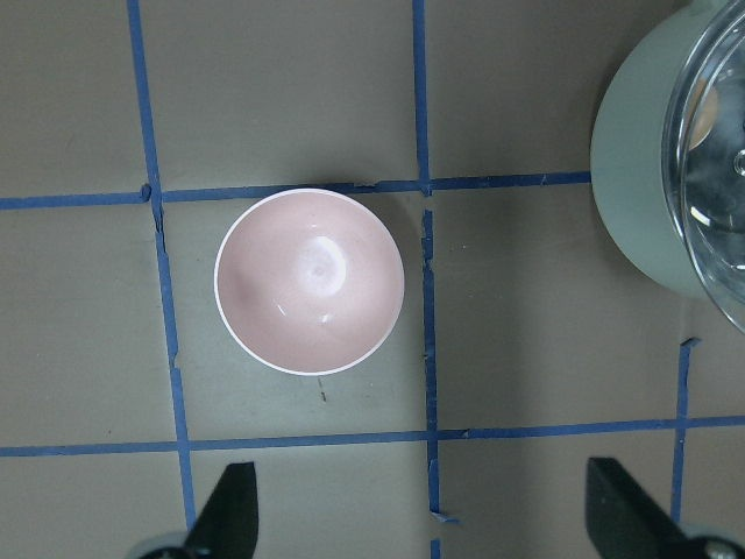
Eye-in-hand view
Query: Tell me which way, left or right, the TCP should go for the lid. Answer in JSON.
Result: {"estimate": "right"}
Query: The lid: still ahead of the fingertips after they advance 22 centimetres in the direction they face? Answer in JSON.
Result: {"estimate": true}
